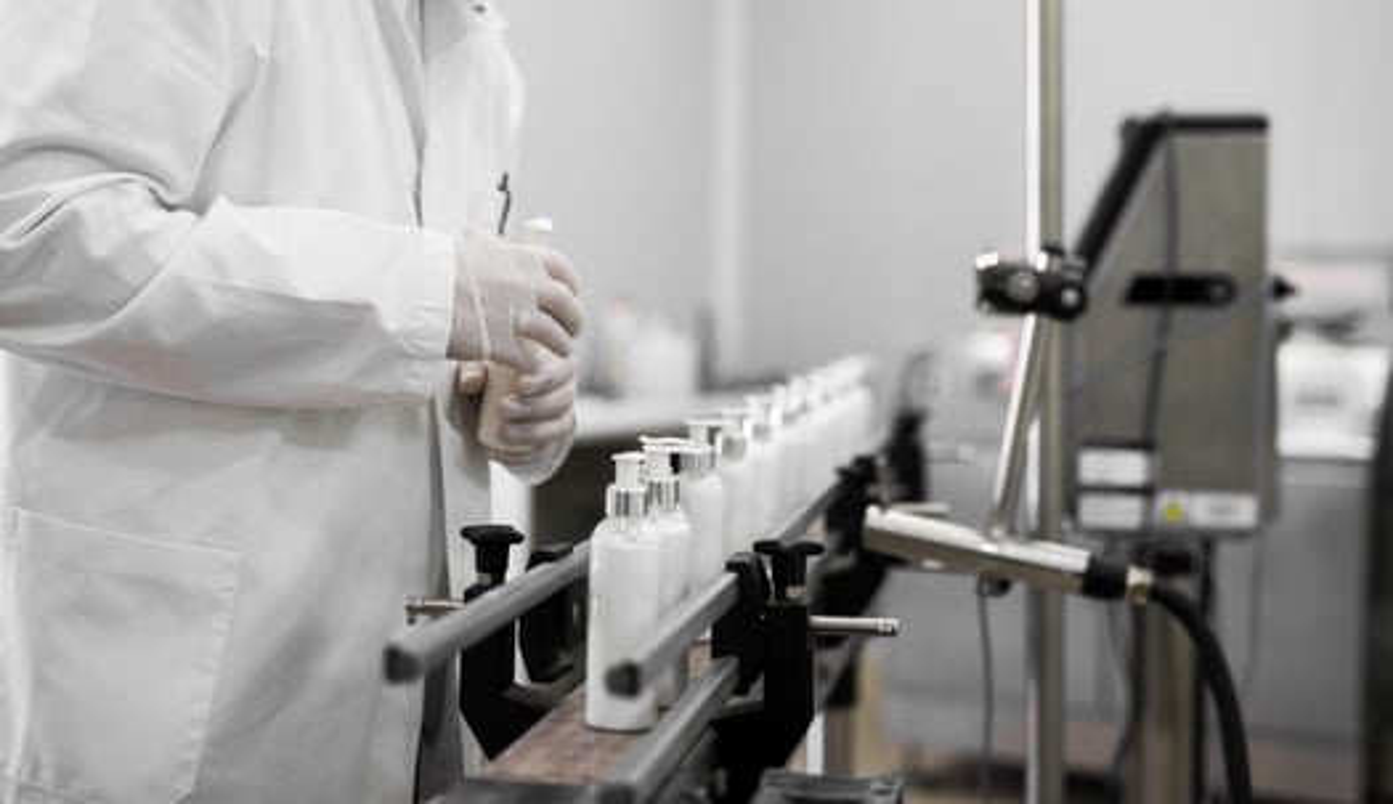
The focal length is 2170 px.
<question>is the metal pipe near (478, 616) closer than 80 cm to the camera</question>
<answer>Nope.</answer>
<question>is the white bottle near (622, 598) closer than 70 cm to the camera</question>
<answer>Nope.</answer>
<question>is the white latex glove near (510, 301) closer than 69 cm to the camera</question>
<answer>Nope.</answer>
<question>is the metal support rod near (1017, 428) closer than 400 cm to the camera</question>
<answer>Yep.</answer>
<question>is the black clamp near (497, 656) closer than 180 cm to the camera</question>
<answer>Yep.</answer>
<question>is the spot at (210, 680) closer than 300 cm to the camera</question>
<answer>Yep.</answer>
